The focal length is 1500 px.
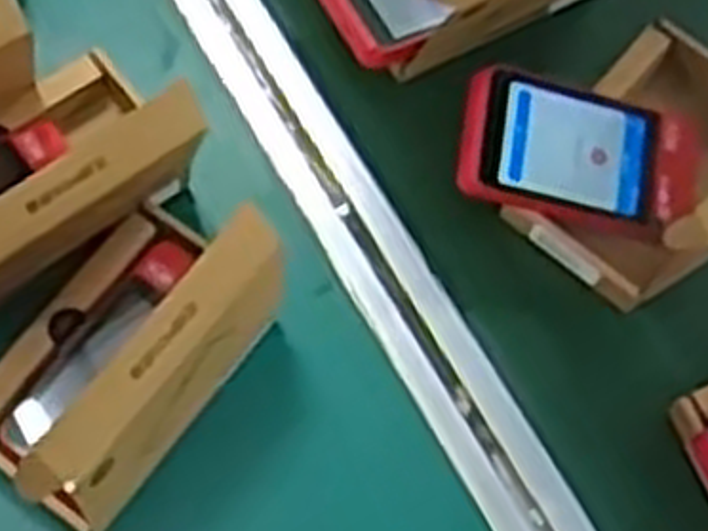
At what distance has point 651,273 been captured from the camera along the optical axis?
2.390 ft

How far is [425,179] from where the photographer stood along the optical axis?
764mm

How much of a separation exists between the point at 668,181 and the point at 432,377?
15.7 centimetres

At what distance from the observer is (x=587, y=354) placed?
0.741 m

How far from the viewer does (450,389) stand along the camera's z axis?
0.718 metres

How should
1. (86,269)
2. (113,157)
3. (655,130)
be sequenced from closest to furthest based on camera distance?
(113,157) < (86,269) < (655,130)

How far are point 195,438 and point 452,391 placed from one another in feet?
0.406

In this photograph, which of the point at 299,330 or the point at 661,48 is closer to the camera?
the point at 299,330

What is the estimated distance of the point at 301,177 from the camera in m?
0.745

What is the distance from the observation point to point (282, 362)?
70.4 cm

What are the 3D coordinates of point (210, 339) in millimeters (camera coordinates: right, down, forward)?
(-58, 30, 605)

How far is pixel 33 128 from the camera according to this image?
2.328 ft

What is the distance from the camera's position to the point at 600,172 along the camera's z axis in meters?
0.728

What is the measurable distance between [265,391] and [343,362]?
3.9cm

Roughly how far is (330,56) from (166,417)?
23.2 cm

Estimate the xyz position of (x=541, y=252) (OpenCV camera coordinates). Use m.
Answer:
(0.093, -0.007, 0.744)

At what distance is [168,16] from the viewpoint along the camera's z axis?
2.514 ft

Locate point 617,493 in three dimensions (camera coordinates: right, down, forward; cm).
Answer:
(12.5, 10.8, 72.1)

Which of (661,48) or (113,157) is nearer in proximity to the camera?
(113,157)

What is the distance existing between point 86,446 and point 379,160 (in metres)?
0.255

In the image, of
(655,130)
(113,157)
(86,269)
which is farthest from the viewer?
(655,130)

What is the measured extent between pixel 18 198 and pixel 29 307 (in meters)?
0.116
